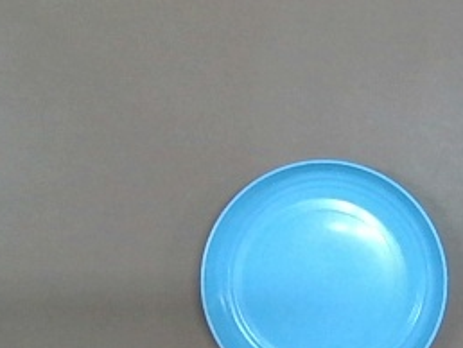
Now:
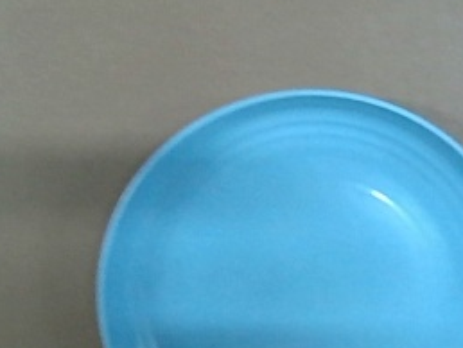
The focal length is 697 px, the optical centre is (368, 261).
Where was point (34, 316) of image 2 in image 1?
[158, 293]
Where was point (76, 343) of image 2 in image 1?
[182, 309]
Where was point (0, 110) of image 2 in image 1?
[148, 173]
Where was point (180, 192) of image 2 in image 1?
[249, 217]
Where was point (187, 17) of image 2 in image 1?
[255, 122]
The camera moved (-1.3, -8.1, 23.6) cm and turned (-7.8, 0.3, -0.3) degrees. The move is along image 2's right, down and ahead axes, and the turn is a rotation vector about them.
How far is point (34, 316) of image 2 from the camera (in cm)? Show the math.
In image 1: (158, 293)
Lens distortion: small
Without the rotation = (158, 293) rotated by (7.8, -0.3, 0.3) degrees = (153, 197)
Disparity in x = 153 − 34 = 119 px
Pixels from centre = 153 − 368 = -215 px
Depth = (focal length × move right − pixels from centre × move ahead) / disparity = (697 × (-1.3) − (-215) × 23.6) / 119 = (-906.1 − (-5074)) / 119 = 4167.9 / 119 = 35.0 cm
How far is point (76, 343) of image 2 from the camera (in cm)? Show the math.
In image 1: (182, 309)
Lens distortion: small
Without the rotation = (182, 309) rotated by (7.8, -0.3, 0.3) degrees = (178, 213)
Disparity in y = 213 − 343 = -130 px
Pixels from centre = 213 − 261 = -48 px
Depth = (focal length × move down − pixels from centre × move ahead) / disparity = (697 × (-8.1) − (-48) × 23.6) / (-130) = (-5645.7 − (-1132.8)) / (-130) = -4512.9 / (-130) = 34.7 cm
